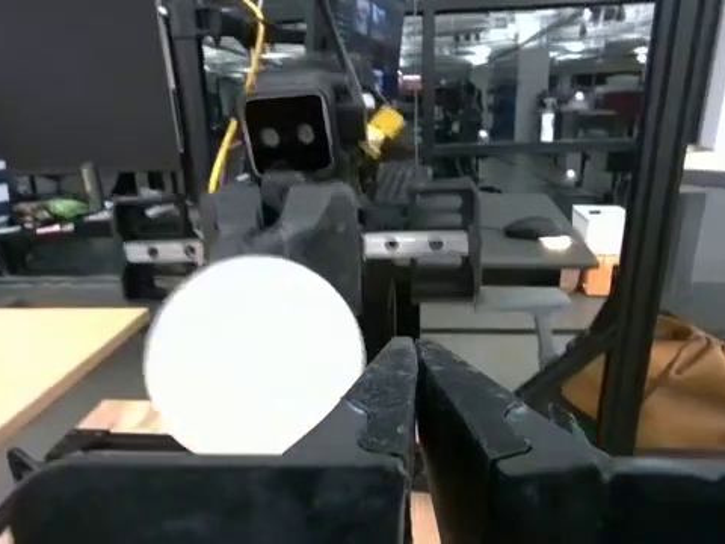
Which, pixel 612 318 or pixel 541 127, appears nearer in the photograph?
pixel 612 318

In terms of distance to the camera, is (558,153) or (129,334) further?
(558,153)

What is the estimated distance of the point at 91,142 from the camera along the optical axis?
3.095 meters

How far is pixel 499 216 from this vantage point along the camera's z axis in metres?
1.167

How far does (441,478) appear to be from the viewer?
79 mm

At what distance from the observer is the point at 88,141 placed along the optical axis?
3092mm

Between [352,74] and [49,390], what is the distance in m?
0.750

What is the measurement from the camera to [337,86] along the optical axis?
0.237 meters

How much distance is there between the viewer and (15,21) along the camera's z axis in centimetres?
287.5

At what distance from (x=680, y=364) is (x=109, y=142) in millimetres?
3252

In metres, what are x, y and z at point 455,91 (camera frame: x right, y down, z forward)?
(0.677, -1.321, 3.583)

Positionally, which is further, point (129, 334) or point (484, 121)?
point (484, 121)

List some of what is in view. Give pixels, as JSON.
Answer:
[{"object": "globe", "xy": [257, 355]}]

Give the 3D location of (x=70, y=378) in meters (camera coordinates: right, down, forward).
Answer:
(-0.485, 0.176, 0.799)

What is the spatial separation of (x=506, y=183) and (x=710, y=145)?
1318 mm

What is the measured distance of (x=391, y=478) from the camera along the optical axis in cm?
3.4

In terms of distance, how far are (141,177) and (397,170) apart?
338.5cm

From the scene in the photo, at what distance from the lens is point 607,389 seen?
54.7 centimetres
